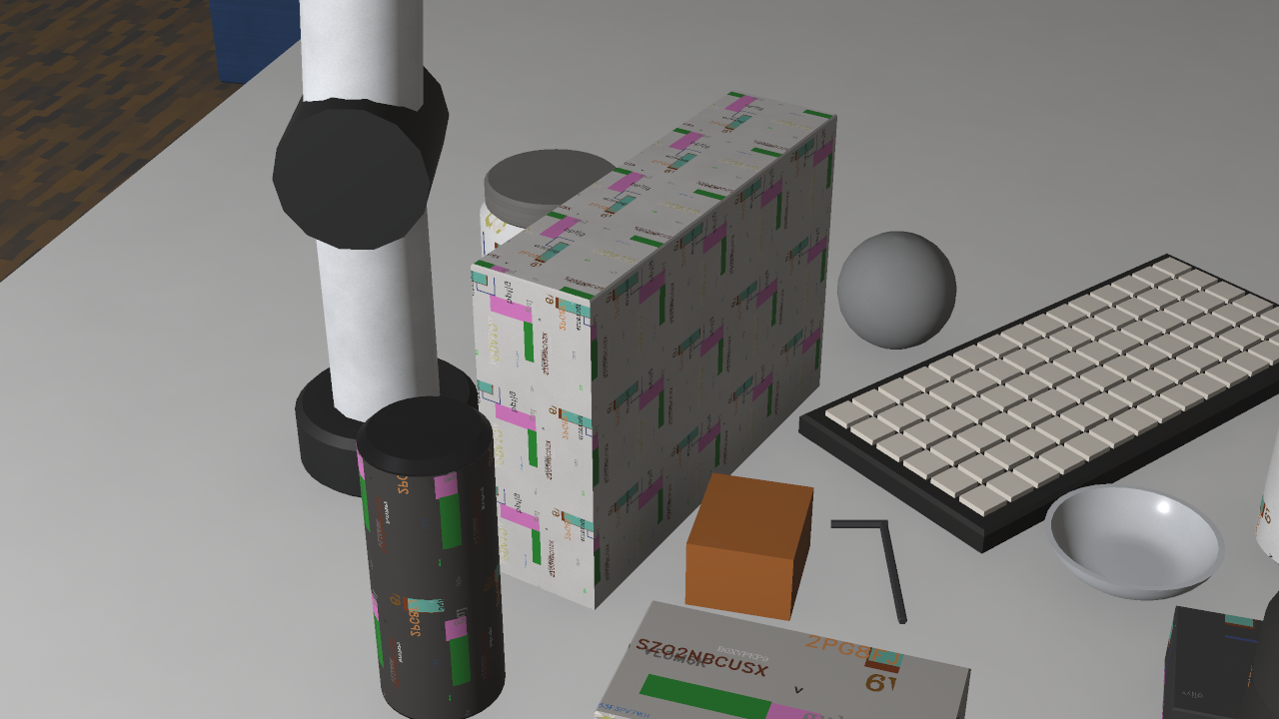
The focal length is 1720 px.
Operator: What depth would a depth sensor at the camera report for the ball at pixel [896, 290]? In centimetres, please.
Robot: 93.8 centimetres
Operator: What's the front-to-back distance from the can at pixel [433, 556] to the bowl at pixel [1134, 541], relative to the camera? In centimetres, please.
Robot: 15.1 centimetres
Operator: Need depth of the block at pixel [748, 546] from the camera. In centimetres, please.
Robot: 76.6 centimetres
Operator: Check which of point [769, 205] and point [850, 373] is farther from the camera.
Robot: point [850, 373]
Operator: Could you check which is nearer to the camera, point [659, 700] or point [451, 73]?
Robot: point [659, 700]
